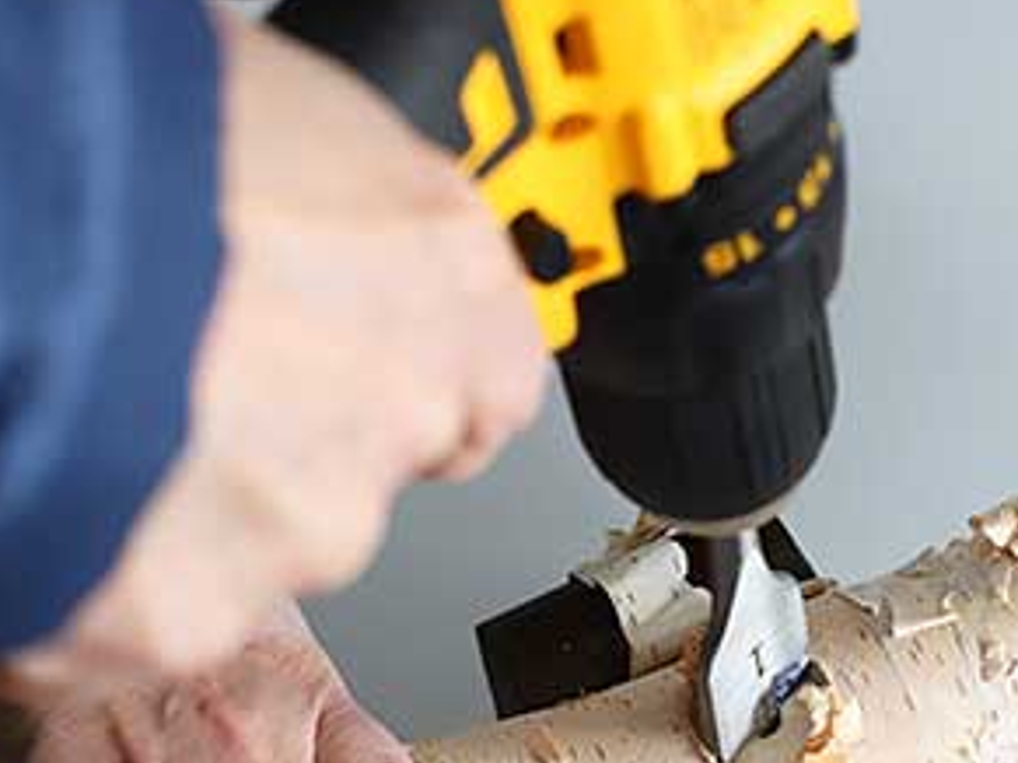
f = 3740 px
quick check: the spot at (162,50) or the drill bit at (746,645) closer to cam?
spot at (162,50)
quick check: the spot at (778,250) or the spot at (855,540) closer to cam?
spot at (778,250)
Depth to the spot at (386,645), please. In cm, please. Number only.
82.7
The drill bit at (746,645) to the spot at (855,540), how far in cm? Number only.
15.3
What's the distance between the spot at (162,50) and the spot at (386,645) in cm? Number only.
35.9
